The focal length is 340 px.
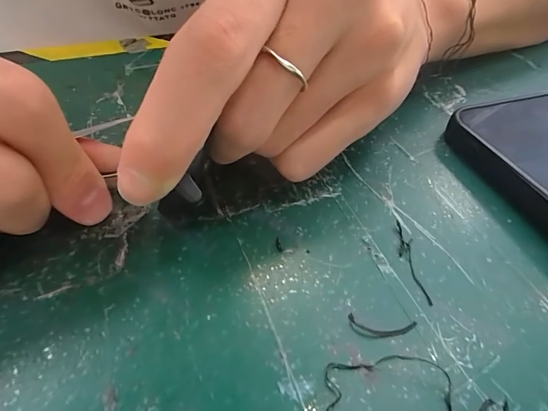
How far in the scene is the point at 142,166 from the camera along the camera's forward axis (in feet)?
0.278

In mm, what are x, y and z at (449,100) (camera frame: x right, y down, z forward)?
(95, -57, 184)

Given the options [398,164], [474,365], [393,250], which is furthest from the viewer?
[398,164]

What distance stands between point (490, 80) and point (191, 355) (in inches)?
8.51

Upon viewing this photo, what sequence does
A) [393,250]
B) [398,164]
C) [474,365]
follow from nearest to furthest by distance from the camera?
[474,365] → [393,250] → [398,164]

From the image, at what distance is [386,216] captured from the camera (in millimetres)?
126

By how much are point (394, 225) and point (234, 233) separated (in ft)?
0.191

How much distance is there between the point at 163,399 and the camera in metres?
0.085

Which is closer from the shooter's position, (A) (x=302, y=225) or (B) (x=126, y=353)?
(B) (x=126, y=353)

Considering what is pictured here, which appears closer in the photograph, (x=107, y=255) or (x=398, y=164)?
(x=107, y=255)

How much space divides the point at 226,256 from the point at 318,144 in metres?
0.050

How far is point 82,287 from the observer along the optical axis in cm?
10.4

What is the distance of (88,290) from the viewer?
0.103m

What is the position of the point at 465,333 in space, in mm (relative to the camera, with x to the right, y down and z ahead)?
(55, 37, 98)

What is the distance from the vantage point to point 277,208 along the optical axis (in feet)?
0.419

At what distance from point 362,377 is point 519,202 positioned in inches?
3.70

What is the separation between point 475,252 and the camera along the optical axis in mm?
117

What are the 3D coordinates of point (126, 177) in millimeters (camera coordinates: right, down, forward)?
(-39, -8, 89)

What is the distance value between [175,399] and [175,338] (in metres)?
0.015

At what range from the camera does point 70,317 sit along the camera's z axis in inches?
3.84

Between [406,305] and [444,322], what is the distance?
11 millimetres

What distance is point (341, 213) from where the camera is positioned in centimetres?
12.7

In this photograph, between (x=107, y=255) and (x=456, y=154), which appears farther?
(x=456, y=154)
